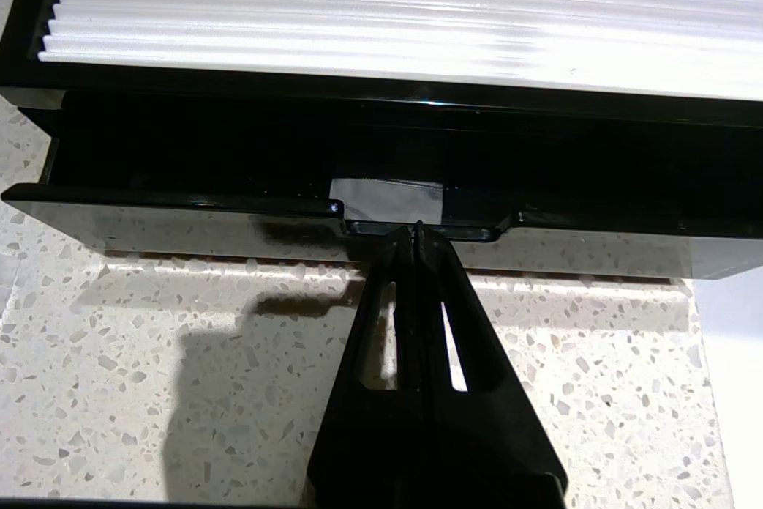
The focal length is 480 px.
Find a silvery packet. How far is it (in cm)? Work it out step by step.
Pixel: (384, 200)
Opposite edges: (332, 198), (442, 203)
Span in the image = sqrt((442 - 332)^2 + (203 - 198)^2) = 110 px
Actual span ≈ 3.7 cm
Depth = focal length * actual span / span in the image = 480 * 3.7 / 110 = 16.1 cm
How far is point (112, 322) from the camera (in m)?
0.164
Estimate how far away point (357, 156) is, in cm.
14.3
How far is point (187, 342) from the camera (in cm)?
16.3
